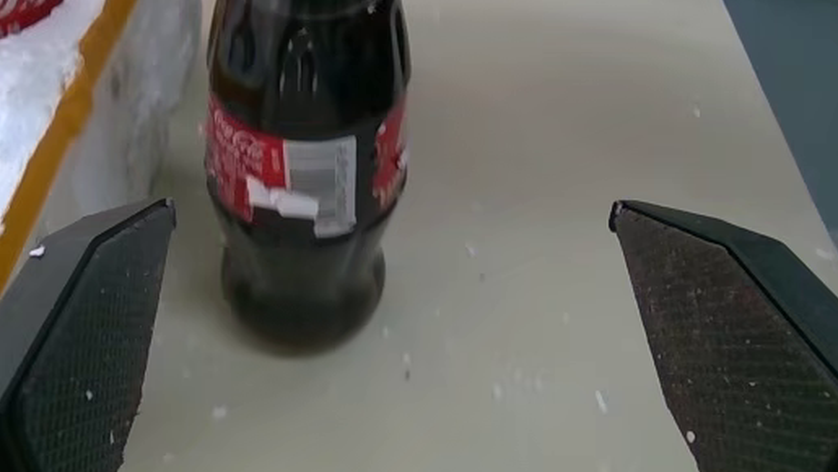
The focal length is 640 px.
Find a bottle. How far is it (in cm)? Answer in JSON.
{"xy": [308, 39], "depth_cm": 13.8}
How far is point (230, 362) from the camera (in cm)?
22.0
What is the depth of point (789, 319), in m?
0.064
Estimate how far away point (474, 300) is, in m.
0.240
